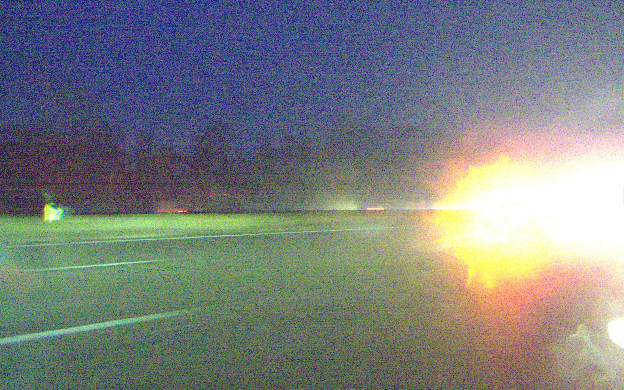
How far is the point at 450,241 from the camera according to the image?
425 inches

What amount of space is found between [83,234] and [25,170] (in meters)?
81.9

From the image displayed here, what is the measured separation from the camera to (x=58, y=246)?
8495 mm

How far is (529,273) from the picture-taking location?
6586 mm

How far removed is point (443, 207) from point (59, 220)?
1941 centimetres

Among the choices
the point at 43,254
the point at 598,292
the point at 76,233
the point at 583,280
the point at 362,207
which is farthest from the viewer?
the point at 362,207

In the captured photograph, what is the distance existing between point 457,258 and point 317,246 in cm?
380

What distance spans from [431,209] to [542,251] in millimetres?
10742

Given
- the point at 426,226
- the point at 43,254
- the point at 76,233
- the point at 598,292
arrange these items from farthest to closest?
the point at 426,226 → the point at 76,233 → the point at 43,254 → the point at 598,292

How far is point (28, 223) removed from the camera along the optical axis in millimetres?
9897

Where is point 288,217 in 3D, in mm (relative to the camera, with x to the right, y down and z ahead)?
(-1202, 874, 14595)

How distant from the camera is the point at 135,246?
876 centimetres

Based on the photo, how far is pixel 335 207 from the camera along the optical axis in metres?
19.4

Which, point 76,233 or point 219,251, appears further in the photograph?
point 76,233

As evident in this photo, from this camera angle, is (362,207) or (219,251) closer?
(219,251)

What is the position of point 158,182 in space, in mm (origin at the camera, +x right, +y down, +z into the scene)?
(-17470, -1638, 35834)

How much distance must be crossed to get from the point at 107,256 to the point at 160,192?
102 feet

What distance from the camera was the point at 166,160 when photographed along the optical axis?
36.7 metres

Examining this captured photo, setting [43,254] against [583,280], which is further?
[43,254]

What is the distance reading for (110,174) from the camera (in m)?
33.1

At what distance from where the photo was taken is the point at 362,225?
1628cm

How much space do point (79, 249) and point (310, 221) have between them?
357 inches

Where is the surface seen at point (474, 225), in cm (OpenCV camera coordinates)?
(635, 107, 1267)
